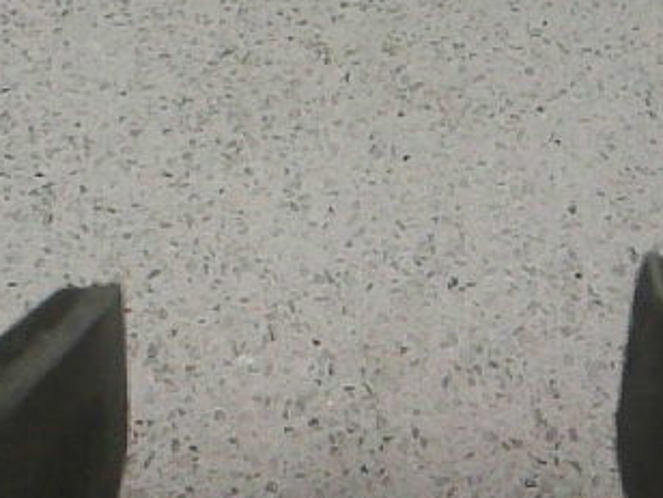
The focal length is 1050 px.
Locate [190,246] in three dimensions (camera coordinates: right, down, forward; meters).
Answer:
(-0.037, -0.001, 0.279)

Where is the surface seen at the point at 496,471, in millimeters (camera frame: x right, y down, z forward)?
(39, 51, 256)

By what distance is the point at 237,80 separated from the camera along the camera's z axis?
0.991ft

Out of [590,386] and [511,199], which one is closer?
[590,386]

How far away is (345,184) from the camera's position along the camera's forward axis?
0.288 metres

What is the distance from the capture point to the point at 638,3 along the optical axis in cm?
31.9

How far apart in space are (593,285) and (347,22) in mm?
106

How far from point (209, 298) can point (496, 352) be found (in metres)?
0.073

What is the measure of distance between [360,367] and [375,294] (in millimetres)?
20

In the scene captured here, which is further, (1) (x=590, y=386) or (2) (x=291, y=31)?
(2) (x=291, y=31)

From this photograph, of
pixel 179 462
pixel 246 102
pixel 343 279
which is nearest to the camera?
pixel 179 462

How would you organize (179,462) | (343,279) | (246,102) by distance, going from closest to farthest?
(179,462), (343,279), (246,102)

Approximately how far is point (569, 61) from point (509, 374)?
10.0 cm

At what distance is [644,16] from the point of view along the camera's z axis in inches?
12.47

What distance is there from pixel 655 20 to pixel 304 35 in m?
0.108

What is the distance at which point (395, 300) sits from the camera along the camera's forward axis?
0.898ft

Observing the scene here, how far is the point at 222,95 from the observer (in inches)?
11.78

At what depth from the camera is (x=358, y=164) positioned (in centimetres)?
29.1

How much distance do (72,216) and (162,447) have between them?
66mm

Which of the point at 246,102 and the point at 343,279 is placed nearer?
the point at 343,279

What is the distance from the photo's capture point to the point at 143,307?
0.271 m

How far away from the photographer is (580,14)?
31.6cm

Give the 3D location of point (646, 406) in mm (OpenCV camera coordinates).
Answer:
(32, 16, 108)
